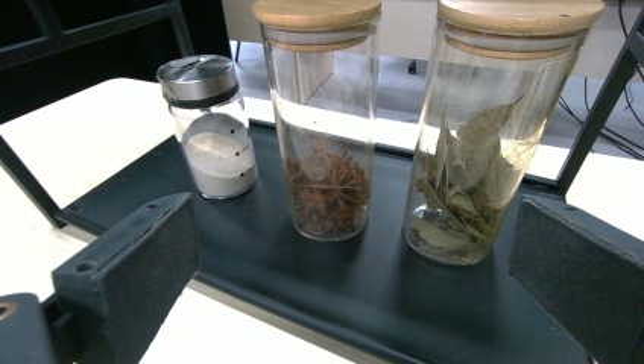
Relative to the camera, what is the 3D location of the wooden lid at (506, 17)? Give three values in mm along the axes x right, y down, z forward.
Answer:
[74, -66, 129]
